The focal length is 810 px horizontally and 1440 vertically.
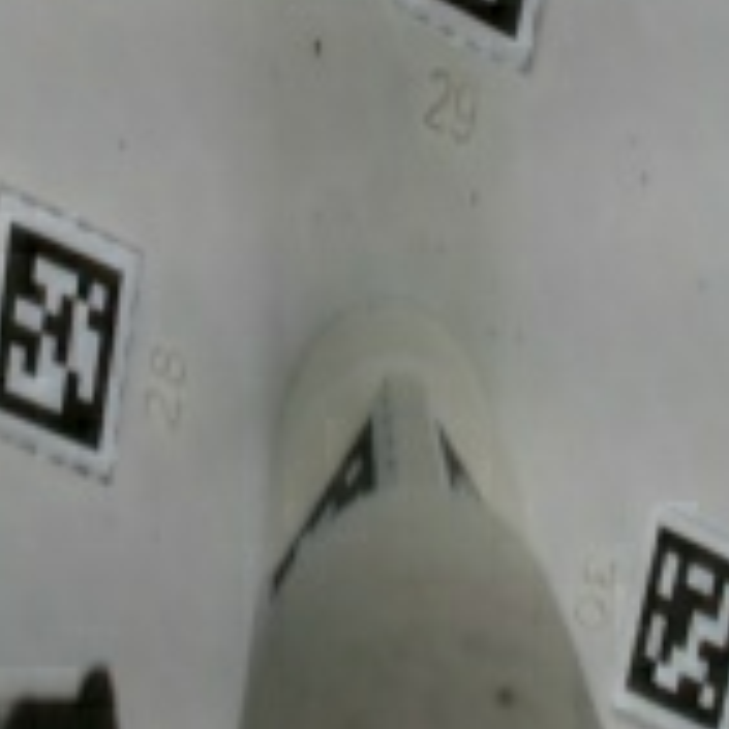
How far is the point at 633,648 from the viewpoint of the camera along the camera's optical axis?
6.35 inches

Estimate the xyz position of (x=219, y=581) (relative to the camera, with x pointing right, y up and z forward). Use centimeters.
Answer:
(-2.7, -2.3, 15.5)

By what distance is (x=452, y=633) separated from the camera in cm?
7.4

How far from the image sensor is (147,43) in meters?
0.139

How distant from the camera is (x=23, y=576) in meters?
0.153

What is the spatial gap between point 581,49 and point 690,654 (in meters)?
0.071

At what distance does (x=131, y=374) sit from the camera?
148 millimetres

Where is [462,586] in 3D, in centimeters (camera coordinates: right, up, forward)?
(0.9, -1.2, 7.9)

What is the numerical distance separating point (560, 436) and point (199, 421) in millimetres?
68

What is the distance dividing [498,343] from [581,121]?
0.027 metres

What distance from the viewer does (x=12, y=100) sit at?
14.0cm

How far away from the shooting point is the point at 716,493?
0.515 feet

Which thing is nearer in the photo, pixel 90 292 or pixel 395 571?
pixel 395 571

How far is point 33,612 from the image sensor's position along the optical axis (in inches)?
6.05

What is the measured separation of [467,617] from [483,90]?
0.079m

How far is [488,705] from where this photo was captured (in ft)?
0.221

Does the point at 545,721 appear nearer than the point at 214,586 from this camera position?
Yes

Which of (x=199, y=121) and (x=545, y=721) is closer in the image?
(x=545, y=721)

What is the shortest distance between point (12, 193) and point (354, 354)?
0.200 feet

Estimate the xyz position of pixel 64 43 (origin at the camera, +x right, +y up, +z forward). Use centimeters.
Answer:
(-5.1, 3.1, 13.9)

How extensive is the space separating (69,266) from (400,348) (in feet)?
0.193
